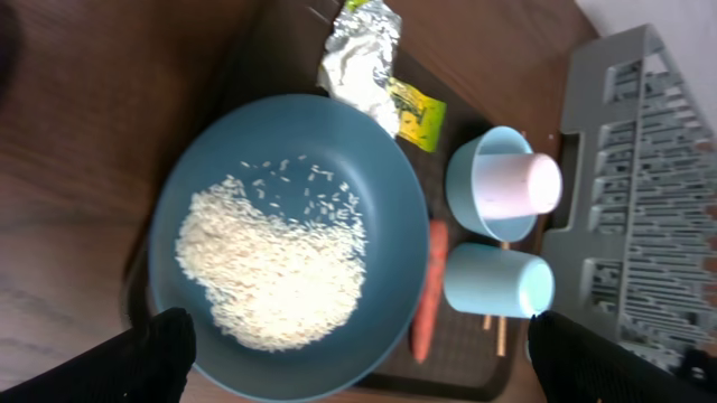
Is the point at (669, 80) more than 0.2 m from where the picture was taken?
yes
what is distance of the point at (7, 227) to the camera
0.190 m
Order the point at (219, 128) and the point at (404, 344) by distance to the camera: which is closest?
the point at (219, 128)
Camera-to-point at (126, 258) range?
0.219 m
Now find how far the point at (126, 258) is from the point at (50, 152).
0.071 m
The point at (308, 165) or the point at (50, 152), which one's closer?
the point at (50, 152)
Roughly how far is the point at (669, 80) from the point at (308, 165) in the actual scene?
0.639 m
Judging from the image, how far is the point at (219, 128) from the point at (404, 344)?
0.251 m
